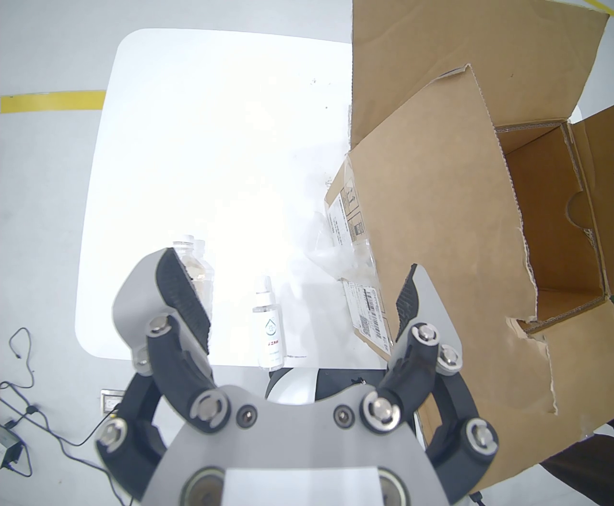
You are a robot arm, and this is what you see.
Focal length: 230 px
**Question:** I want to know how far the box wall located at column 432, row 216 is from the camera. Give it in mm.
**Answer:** Roughly 170 mm

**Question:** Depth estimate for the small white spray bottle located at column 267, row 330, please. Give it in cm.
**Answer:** Roughly 33.6 cm

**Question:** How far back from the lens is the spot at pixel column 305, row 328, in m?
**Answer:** Roughly 0.379 m

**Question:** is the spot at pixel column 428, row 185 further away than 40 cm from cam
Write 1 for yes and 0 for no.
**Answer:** 0

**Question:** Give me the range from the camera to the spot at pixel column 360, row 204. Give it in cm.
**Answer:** Roughly 24.6 cm

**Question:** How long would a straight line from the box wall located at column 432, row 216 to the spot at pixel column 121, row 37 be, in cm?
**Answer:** Roughly 164.5 cm

